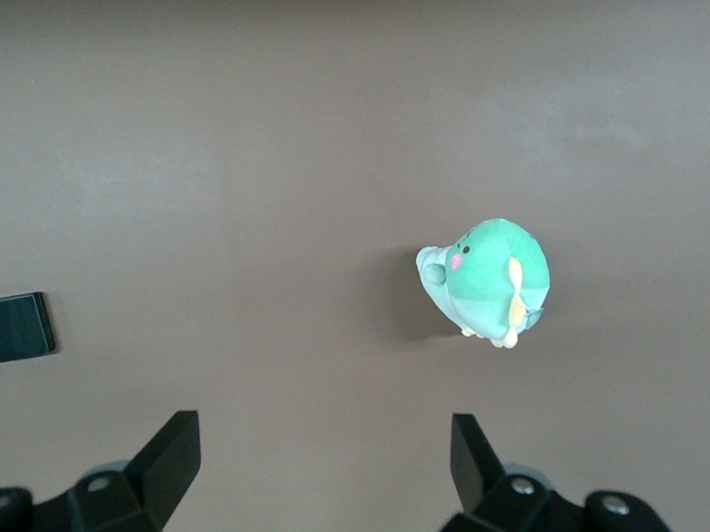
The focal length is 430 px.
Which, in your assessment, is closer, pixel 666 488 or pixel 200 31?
pixel 200 31

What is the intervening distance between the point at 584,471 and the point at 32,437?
2.615 ft

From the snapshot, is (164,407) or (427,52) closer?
(427,52)

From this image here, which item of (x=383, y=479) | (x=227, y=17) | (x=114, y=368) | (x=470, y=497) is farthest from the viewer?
(x=383, y=479)

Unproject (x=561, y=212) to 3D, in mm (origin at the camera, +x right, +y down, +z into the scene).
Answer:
(282, -77, 590)

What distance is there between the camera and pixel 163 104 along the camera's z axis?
548 millimetres

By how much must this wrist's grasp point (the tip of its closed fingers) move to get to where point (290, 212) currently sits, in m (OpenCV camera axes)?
(-0.079, -0.134, 0.409)

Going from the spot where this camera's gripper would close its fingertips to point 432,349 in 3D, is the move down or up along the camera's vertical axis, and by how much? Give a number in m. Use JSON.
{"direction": "down", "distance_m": 0.056}

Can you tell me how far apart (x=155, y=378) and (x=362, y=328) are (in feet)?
0.96

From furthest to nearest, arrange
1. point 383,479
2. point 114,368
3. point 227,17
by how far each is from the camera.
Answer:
point 383,479
point 114,368
point 227,17

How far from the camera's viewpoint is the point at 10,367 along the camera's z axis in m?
0.58

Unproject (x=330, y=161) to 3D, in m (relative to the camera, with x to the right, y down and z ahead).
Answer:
(-0.037, -0.141, 0.567)

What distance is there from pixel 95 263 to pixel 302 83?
1.189 feet

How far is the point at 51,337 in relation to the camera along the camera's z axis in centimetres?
57.2

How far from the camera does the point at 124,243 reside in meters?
0.57

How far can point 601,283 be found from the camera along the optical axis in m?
0.60

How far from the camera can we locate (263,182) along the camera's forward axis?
566 millimetres

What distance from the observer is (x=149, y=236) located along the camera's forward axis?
1.862 feet

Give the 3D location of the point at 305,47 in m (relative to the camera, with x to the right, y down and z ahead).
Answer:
(-0.067, -0.284, 0.548)

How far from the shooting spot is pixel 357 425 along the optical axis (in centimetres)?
61.3

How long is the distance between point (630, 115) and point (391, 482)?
616 mm

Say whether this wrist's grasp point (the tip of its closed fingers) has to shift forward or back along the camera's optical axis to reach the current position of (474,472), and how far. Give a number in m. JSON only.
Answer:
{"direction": "back", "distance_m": 0.044}

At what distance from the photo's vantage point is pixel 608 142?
581 mm

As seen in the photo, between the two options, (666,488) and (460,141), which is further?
(666,488)

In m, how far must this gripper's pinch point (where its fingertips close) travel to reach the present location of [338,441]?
0.49

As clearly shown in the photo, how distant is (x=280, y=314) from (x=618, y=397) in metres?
0.51

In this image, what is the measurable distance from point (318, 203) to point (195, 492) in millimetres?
451
